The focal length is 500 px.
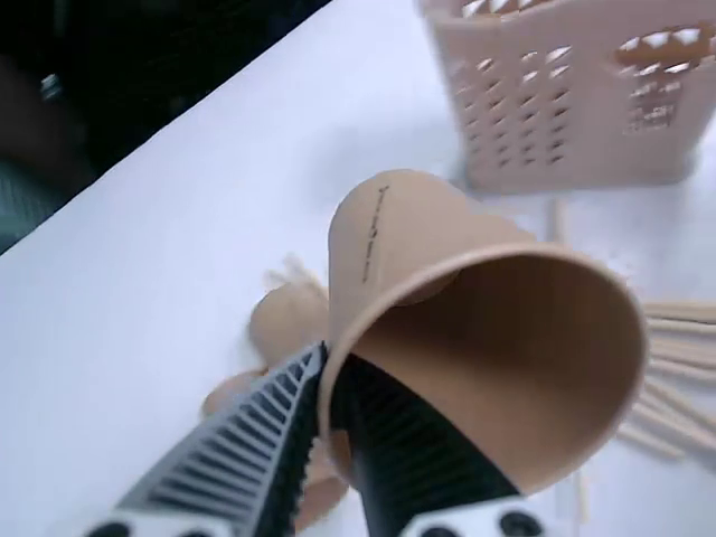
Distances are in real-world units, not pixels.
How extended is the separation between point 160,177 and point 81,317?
14.2 cm

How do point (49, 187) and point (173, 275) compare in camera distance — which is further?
point (49, 187)

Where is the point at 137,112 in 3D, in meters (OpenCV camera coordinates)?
(-0.361, -0.253, 0.825)

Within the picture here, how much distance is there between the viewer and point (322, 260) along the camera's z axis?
37.7 cm

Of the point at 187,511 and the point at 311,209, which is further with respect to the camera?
the point at 311,209

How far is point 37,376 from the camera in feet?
1.46

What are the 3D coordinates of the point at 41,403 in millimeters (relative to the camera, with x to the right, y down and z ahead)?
(-272, 116, 434)

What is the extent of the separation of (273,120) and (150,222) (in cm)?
14.3

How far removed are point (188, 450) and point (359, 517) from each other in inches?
9.87

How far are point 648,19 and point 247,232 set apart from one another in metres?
0.30

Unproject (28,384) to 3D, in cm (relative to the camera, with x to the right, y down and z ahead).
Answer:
(-29.2, 10.3, 44.7)

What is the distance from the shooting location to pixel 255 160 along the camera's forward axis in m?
0.43

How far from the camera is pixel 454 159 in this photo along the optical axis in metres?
0.36

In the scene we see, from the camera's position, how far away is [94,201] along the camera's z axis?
48.6 cm

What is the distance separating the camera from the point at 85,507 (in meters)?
0.39

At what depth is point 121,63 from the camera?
73.6cm

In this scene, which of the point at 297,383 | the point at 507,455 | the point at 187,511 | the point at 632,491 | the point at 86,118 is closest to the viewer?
the point at 187,511

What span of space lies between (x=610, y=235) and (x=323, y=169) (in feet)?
0.69

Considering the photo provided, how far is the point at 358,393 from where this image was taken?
0.12m

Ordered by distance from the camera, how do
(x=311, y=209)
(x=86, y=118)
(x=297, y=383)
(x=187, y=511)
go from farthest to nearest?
(x=86, y=118) > (x=311, y=209) > (x=297, y=383) > (x=187, y=511)

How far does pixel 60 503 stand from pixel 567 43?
1.519 feet

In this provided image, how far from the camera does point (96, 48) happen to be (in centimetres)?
70.4

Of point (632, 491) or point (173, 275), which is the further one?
point (173, 275)
